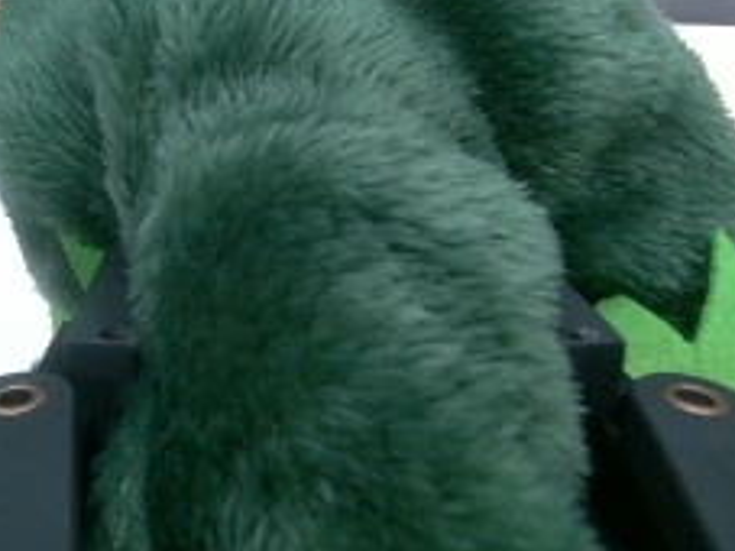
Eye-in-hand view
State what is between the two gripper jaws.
Part of a dark green furry object
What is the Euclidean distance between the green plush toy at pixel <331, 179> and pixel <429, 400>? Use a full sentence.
The Euclidean distance from the green plush toy at pixel <331, 179> to pixel <429, 400> measures 2 centimetres.
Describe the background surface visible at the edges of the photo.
A plain white surface
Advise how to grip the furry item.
Close the jaws gently but firmly enough to compress the soft fur so it doesn't slip.
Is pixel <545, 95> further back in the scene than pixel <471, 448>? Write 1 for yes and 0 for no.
1
